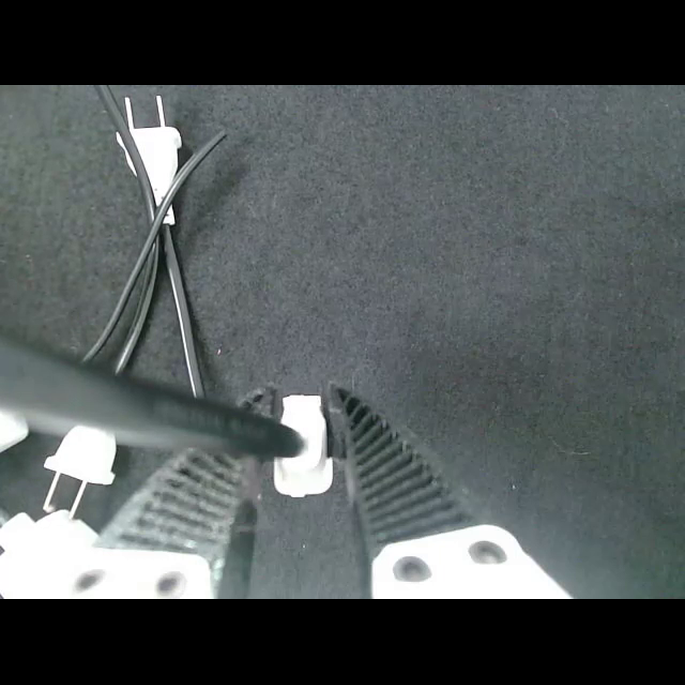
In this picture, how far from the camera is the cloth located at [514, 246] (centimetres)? 20.5 cm
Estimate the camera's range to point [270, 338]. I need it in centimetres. 19.9 cm
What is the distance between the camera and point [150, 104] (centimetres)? 21.0 cm
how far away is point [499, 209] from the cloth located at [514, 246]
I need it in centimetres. 1.7 cm
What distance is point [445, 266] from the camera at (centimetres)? 20.4 cm
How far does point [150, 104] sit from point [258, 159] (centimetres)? 5.2 cm
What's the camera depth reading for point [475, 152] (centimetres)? 20.9 cm
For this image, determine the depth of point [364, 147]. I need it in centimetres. 20.9 cm
